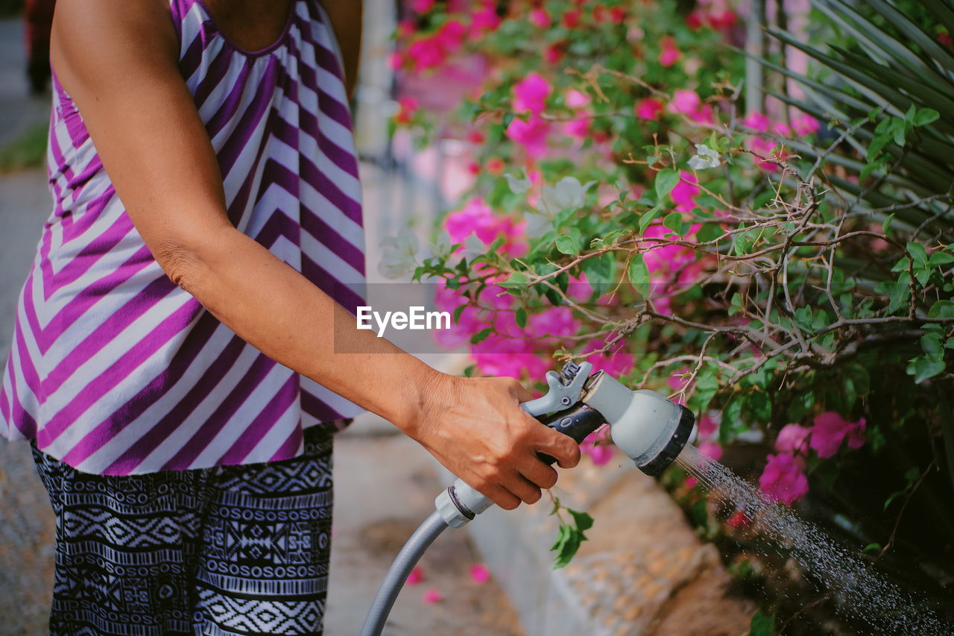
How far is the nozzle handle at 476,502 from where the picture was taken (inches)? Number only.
36

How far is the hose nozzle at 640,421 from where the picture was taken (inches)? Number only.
35

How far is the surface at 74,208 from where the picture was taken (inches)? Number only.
43

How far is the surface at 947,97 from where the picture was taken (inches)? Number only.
47

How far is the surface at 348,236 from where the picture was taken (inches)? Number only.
47

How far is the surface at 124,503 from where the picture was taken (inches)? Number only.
44

